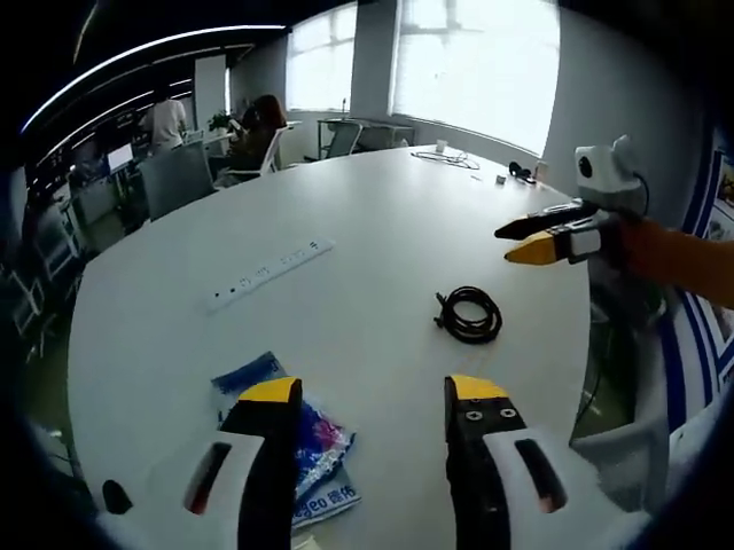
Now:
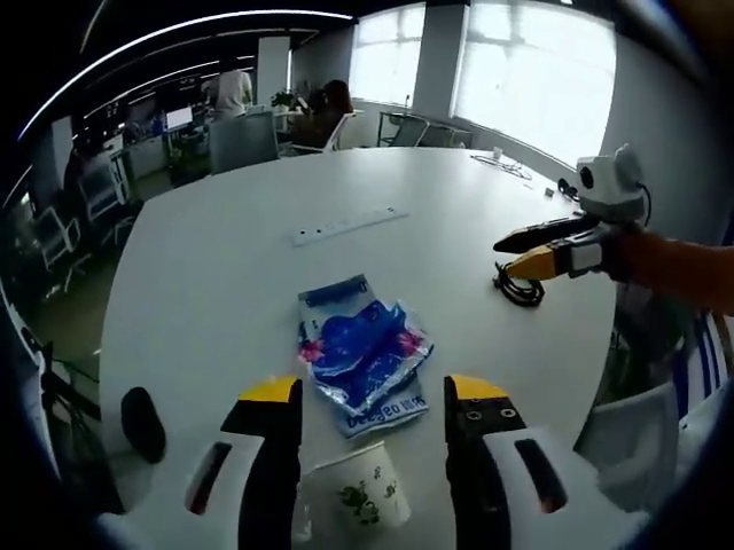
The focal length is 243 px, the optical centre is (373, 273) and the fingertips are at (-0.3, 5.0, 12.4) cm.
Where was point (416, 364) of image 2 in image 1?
[338, 457]
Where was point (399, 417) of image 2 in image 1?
[328, 511]
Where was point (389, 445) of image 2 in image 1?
[320, 539]
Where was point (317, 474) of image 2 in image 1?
out of view
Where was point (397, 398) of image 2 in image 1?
[324, 489]
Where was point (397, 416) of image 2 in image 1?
[325, 510]
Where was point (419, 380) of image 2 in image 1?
[345, 471]
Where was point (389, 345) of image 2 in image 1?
[305, 438]
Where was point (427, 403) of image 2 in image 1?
[357, 494]
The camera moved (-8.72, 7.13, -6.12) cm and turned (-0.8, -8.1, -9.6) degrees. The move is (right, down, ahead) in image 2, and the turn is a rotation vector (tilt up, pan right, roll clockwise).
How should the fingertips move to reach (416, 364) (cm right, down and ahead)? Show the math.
In image 1: (338, 457)
Lens distortion: too large to triangulate
Depth ~ 25.8 cm
Right of the camera ~ 5.0 cm
Down from the camera ~ 10.4 cm
From the fingertips = (right, down, depth) - fingertips = (5.0, 10.4, 25.8) - (-0.3, 5.0, 12.4) = (5.3, 5.4, 13.4) cm
Is that point where the fingertips would close? no
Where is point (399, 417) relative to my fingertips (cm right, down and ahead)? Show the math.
In image 1: (328, 511)
Lens distortion: too large to triangulate
Depth ~ 21.8 cm
Right of the camera ~ 2.8 cm
Down from the camera ~ 15.0 cm
From the fingertips = (right, down, depth) - fingertips = (2.8, 15.0, 21.8) - (-0.3, 5.0, 12.4) = (3.1, 10.0, 9.4) cm
Is that point where the fingertips would close? no
